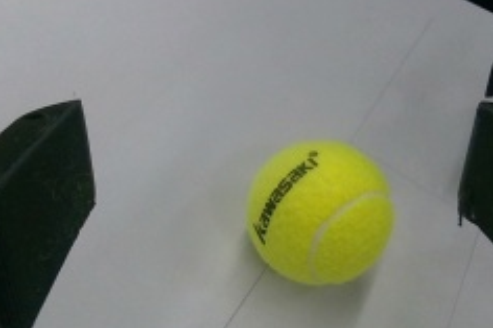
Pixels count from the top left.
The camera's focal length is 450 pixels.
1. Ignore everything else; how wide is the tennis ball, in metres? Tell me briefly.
0.064 meters
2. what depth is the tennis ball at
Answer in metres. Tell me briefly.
0.182 meters.
